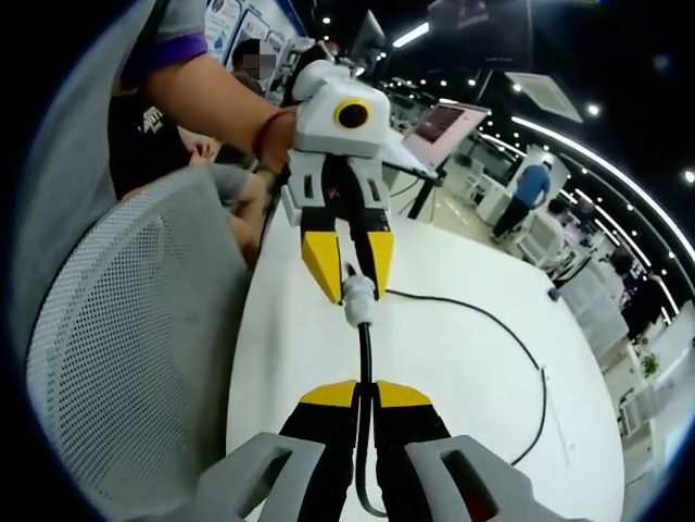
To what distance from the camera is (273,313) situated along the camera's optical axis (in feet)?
0.924

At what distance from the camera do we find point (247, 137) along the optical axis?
0.232m

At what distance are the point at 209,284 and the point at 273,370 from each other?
12.5cm

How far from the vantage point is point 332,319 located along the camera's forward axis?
1.016ft

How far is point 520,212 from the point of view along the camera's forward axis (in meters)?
2.635

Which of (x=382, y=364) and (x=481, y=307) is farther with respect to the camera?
(x=481, y=307)

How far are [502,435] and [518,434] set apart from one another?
48mm

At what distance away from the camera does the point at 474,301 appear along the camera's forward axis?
1.514 feet

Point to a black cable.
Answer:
(365, 348)

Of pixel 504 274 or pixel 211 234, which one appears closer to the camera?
pixel 211 234

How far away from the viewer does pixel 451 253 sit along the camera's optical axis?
0.583 metres

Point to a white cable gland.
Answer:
(357, 295)

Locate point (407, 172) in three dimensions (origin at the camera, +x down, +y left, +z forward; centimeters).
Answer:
(-24.9, -12.5, 53.1)

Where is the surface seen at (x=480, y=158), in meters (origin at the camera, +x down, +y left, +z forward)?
(-2.877, -3.112, 4.732)

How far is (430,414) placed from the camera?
0.069m

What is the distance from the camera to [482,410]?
10.49 inches

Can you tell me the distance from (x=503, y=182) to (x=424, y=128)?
5516 millimetres

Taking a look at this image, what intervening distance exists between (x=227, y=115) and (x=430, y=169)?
0.484 m

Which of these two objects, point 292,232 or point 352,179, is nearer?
point 352,179

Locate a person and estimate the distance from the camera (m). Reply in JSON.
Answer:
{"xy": [532, 185], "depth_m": 2.381}
